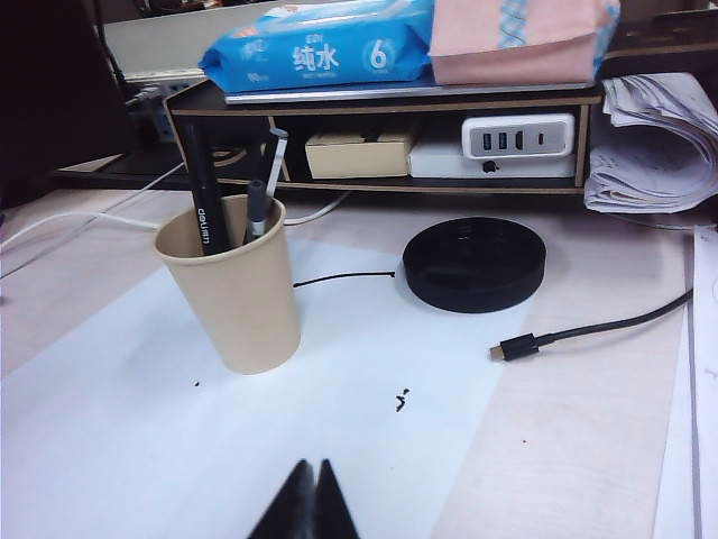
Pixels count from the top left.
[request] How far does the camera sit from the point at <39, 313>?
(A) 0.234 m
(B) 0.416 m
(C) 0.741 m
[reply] (B) 0.416 m
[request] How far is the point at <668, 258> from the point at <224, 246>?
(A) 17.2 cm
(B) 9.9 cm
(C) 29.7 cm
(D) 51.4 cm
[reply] (C) 29.7 cm
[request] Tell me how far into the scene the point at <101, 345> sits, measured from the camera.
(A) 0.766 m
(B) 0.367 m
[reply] (B) 0.367 m
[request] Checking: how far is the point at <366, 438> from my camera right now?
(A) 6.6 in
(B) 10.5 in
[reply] (B) 10.5 in
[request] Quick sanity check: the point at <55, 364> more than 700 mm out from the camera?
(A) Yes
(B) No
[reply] (B) No
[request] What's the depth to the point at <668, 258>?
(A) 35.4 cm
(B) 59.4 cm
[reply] (A) 35.4 cm
